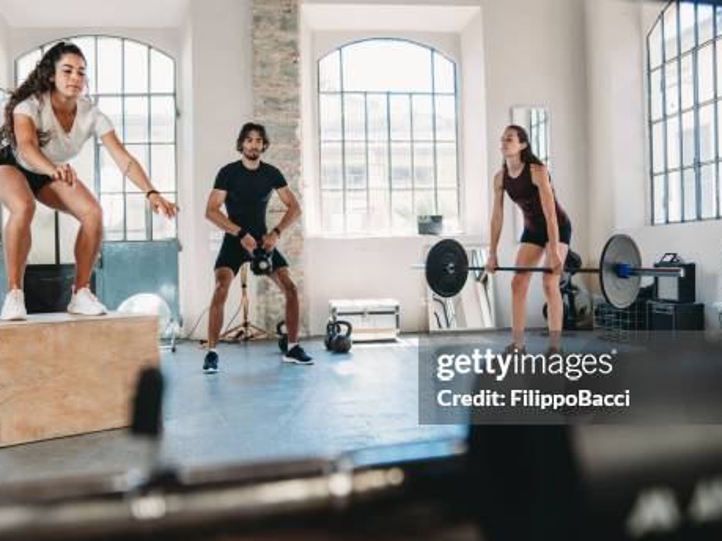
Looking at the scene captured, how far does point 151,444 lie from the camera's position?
0.62m

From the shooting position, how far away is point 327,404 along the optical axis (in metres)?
3.91

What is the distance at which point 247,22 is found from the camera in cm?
810

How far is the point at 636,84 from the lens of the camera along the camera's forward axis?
8.40 metres

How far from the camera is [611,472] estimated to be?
1.65 ft

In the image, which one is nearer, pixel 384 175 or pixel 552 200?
pixel 552 200

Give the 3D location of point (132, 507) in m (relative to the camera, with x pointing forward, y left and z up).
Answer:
(0.52, 0.18, -0.18)

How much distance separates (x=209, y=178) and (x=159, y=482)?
25.4 feet

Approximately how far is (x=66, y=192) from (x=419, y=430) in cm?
214

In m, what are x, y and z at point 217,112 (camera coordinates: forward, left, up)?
(8.03, 1.72, 1.90)

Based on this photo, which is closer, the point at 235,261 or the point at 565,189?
the point at 235,261

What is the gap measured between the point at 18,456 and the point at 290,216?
329cm

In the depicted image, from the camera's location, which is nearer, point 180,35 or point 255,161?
point 255,161

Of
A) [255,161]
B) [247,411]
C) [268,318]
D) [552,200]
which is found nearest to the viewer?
[247,411]

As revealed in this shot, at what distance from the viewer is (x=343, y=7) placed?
846cm

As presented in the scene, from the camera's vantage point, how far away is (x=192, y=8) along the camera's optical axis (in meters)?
8.02

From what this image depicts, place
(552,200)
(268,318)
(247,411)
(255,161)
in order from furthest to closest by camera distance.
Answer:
1. (268,318)
2. (255,161)
3. (552,200)
4. (247,411)

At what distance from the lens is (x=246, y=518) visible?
537mm

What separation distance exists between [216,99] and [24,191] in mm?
5079

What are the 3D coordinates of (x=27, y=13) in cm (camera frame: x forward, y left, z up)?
(826, 418, 322)

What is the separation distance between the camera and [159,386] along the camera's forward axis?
64 cm

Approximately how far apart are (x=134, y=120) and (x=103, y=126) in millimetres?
5627

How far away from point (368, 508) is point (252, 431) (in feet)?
9.13
